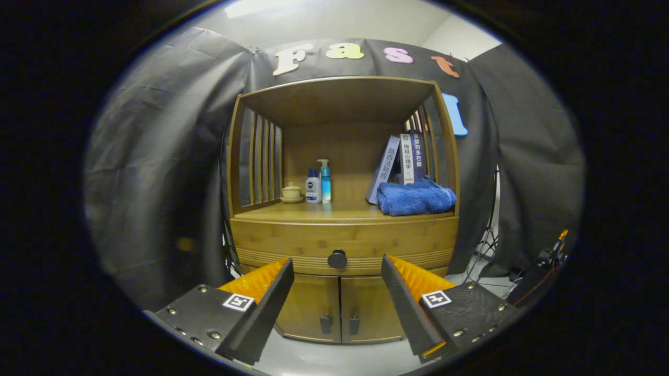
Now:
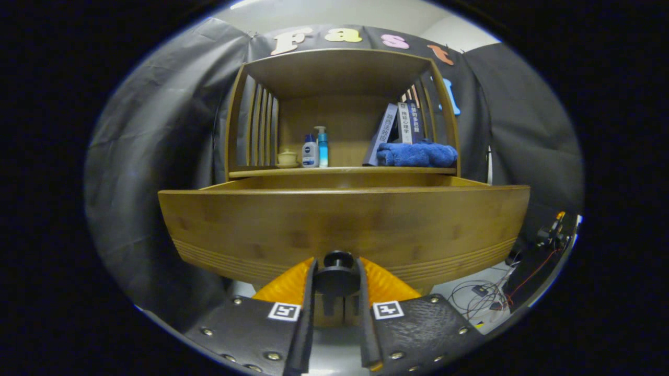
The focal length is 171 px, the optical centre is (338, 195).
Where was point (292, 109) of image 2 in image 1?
[295, 139]
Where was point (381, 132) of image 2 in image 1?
[383, 169]
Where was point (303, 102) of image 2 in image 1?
[306, 131]
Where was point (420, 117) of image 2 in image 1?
[423, 148]
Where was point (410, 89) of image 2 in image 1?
[414, 115]
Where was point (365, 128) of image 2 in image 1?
[368, 159]
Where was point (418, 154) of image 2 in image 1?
[413, 203]
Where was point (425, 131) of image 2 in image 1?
[427, 164]
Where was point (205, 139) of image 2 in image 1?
[212, 167]
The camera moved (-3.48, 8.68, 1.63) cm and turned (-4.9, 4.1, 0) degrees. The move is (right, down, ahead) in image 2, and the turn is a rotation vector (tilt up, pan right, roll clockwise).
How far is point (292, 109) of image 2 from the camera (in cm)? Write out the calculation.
Match in image 1: (295, 139)
Lens distortion: too large to triangulate
Depth ≈ 62.7 cm
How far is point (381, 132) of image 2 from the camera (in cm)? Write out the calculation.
Match in image 1: (383, 169)
Lens distortion: too large to triangulate
Depth ≈ 48.7 cm
